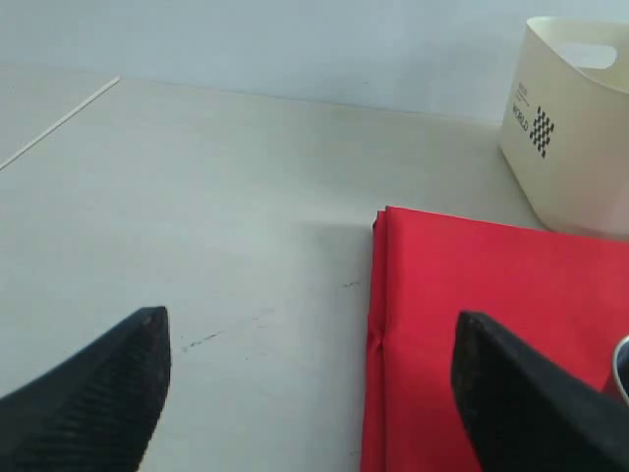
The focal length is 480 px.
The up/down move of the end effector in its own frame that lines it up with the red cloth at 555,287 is 10.4 centimetres down.
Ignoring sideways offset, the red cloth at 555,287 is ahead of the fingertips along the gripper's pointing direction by 21.6 centimetres.
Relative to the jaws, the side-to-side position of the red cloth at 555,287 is 17.7 centimetres to the right.
